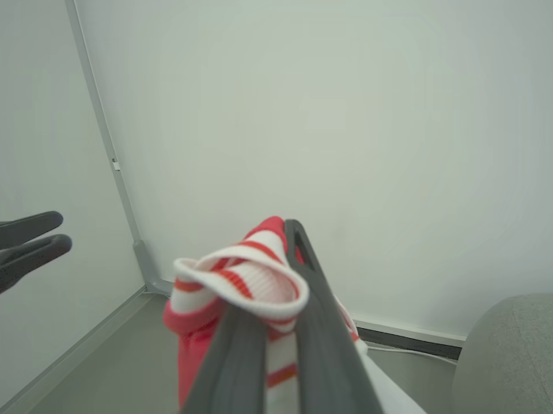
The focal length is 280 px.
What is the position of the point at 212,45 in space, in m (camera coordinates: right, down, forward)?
(-0.124, -0.314, 0.544)

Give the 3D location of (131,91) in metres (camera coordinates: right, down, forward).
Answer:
(-0.337, -0.270, 0.650)

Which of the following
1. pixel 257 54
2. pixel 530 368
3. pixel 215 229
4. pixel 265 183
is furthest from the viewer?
pixel 215 229

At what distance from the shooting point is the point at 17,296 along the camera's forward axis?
55.0 cm

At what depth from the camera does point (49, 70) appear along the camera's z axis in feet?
1.88

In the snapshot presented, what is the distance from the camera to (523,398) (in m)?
0.29

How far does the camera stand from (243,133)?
0.60 meters

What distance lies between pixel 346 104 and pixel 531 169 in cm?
31.0

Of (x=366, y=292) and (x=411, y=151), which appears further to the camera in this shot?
(x=366, y=292)

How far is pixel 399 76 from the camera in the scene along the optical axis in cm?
46.0

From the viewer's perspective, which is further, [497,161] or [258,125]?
[258,125]

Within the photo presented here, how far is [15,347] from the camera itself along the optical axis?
54.8cm

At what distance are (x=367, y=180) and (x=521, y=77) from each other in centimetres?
26.9

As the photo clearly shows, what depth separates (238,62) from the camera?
0.54 m

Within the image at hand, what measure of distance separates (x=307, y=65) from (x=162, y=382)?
2.403ft

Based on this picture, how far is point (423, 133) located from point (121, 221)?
0.75 meters

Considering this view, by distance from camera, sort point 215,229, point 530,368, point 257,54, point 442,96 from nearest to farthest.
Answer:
point 530,368 → point 442,96 → point 257,54 → point 215,229

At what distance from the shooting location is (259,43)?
1.687 ft

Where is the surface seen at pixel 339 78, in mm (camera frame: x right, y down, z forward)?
(108, -223, 492)

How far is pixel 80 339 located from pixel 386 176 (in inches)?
31.33

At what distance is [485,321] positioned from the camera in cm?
43.7

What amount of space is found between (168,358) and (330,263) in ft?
1.51

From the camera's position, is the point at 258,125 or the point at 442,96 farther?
the point at 258,125
